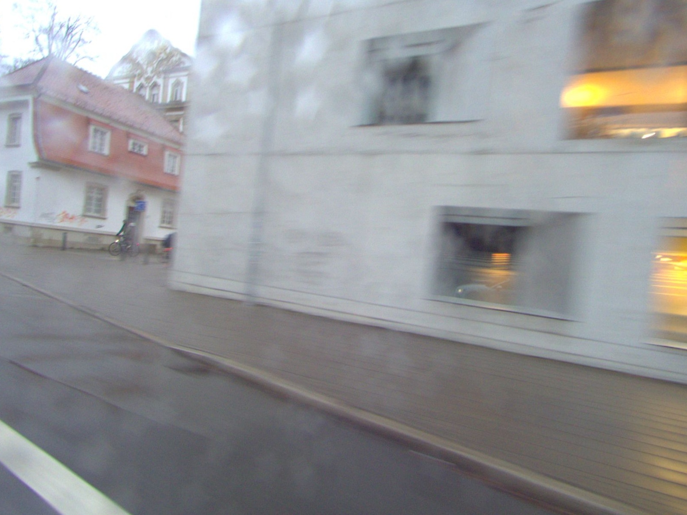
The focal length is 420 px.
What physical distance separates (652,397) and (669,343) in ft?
6.13

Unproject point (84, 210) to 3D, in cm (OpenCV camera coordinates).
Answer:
(-1500, -264, 2409)

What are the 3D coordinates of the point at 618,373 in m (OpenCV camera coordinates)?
(4.82, 1.95, 7.56)

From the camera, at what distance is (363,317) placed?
964cm

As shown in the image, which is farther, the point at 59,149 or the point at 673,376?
the point at 59,149

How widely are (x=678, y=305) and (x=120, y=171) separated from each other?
27412 millimetres

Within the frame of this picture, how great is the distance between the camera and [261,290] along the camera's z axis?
35.7ft

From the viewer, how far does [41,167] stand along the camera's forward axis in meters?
21.8

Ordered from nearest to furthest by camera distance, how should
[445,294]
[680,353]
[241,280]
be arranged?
[680,353], [445,294], [241,280]

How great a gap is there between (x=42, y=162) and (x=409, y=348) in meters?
22.5

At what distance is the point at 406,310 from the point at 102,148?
23605 millimetres

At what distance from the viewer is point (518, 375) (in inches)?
262

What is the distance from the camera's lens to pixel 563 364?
7864 mm

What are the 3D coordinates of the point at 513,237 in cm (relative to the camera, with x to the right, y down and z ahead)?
(532, -58, 1354)

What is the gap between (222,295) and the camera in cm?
1142

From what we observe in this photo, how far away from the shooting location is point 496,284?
9.02 m

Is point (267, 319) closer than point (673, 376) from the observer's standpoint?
No

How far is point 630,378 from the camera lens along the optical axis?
7.29 m

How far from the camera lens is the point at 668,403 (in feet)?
19.7

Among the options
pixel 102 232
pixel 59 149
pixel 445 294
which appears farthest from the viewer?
pixel 102 232

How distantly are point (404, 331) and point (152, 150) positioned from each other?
25364 millimetres

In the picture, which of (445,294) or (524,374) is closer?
(524,374)

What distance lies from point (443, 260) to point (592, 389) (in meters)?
3.95
